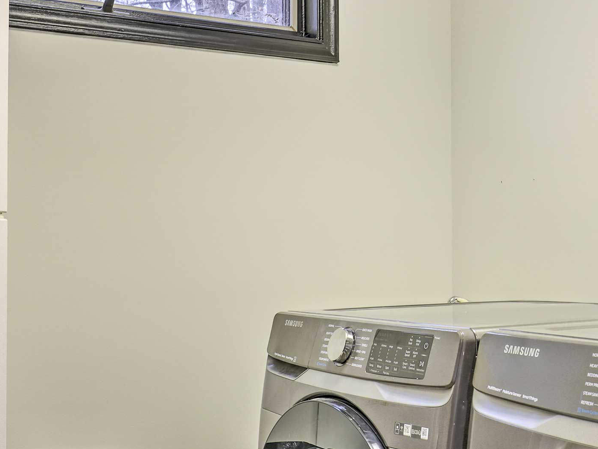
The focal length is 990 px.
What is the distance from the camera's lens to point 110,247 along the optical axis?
247cm

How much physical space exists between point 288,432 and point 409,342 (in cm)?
39

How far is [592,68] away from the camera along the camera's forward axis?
7.78 ft

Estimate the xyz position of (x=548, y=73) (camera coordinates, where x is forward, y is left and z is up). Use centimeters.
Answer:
(252, -64, 39)

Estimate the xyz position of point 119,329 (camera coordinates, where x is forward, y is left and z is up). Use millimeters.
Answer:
(2472, 425, -255)

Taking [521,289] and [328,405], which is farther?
[521,289]

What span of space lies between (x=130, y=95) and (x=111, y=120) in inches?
3.1

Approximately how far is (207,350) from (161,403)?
18 cm

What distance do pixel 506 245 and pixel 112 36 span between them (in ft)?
3.73

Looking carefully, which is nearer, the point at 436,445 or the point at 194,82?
the point at 436,445

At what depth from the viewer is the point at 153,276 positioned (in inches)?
99.2

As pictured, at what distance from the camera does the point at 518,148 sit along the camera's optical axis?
262 cm

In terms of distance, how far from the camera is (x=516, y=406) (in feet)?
4.45

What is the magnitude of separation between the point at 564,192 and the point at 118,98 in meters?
1.12

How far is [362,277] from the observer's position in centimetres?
277

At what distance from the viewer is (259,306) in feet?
8.68

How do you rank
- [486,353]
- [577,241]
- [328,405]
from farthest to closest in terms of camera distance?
[577,241]
[328,405]
[486,353]

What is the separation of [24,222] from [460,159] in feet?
3.97

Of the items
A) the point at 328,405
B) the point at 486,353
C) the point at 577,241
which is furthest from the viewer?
the point at 577,241

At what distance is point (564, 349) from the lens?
1.30 metres

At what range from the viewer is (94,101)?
8.09 feet

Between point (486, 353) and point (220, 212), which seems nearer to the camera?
point (486, 353)

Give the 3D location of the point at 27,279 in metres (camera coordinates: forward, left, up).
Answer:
(2.38, 0.61, -0.13)
